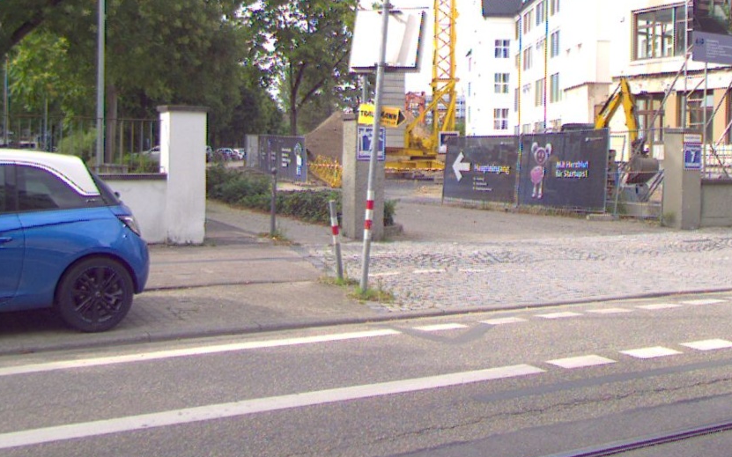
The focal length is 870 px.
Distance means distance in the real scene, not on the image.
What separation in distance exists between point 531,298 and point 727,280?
328cm

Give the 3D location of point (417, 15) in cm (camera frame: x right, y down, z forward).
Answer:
(55, -222, 923)

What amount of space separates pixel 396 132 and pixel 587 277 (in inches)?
1209

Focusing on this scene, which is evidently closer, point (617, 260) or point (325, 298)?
point (325, 298)

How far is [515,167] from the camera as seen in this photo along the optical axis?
22473 millimetres

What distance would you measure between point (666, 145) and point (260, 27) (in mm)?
31159

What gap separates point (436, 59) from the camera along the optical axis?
1651 inches

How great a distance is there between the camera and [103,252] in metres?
7.42

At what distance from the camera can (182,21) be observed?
58.6ft

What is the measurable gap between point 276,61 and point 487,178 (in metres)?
20.7

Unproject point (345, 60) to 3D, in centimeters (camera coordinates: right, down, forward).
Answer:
(-23, -181, 962)

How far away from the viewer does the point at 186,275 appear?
9.68 meters

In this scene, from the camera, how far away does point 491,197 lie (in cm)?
2332

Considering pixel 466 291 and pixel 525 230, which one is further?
pixel 525 230

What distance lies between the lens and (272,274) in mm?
10127

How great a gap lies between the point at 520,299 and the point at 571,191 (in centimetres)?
1165

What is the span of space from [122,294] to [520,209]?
47.6ft

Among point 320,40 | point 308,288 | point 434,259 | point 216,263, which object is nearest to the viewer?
point 308,288

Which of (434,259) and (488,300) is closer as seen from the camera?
(488,300)

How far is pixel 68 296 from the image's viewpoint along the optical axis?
24.2 feet

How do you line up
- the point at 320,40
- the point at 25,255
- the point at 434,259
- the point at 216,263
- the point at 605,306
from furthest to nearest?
the point at 320,40 > the point at 434,259 > the point at 216,263 > the point at 605,306 > the point at 25,255

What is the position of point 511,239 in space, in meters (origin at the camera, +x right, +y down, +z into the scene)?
(2.35, 0.15, 14.09)

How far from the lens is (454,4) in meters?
41.8
